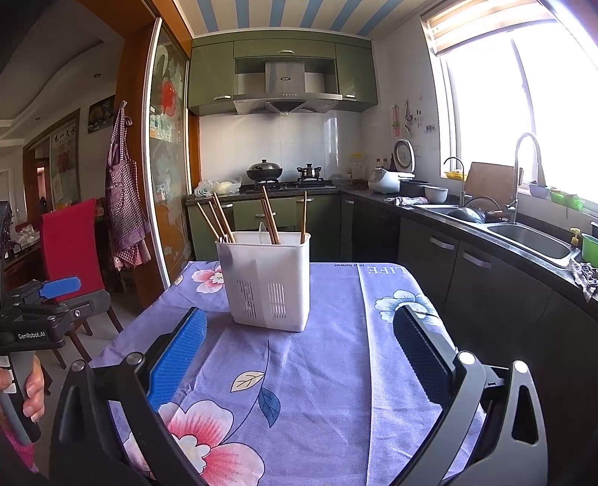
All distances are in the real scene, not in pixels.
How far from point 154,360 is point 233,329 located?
33.1 centimetres

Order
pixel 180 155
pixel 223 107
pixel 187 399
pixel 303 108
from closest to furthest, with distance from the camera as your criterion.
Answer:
1. pixel 187 399
2. pixel 180 155
3. pixel 223 107
4. pixel 303 108

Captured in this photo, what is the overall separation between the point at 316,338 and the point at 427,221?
0.718 meters

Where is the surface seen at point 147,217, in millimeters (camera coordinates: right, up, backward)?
(-895, 178, -1158)

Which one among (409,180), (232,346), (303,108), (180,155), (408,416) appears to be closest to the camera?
(408,416)

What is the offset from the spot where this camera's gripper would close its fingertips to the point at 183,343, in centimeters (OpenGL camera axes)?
(-5.2, -0.6, 4.2)

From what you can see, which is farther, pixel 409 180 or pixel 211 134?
pixel 211 134

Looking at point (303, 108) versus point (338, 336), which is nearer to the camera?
point (338, 336)

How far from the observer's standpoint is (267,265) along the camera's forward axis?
333mm

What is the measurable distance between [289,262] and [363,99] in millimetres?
2085

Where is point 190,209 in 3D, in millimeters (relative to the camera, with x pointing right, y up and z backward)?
(-850, 299, -1690)

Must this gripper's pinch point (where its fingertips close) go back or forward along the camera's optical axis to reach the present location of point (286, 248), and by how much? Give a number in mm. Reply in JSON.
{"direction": "forward", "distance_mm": 188}

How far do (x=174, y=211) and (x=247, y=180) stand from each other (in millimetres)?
902

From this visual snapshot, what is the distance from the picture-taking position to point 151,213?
1104 millimetres

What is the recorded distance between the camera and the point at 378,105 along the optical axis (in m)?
1.828

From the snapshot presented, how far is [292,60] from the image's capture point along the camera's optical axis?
162.0 cm

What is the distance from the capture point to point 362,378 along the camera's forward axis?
0.265 meters

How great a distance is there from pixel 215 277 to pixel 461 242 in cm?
77.8

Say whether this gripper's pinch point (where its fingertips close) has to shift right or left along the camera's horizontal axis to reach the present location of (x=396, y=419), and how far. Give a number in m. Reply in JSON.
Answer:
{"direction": "right", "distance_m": 0.115}

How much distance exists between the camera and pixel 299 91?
1740 mm

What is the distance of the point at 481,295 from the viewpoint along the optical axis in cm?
54.1

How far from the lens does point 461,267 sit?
63.9 centimetres

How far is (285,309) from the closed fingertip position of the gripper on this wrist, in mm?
237

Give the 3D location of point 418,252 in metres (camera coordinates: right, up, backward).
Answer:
(0.526, -0.024, -0.900)

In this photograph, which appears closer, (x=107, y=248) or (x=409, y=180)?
(x=409, y=180)

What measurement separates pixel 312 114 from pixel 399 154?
106.9 cm

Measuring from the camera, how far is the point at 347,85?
1.690 meters
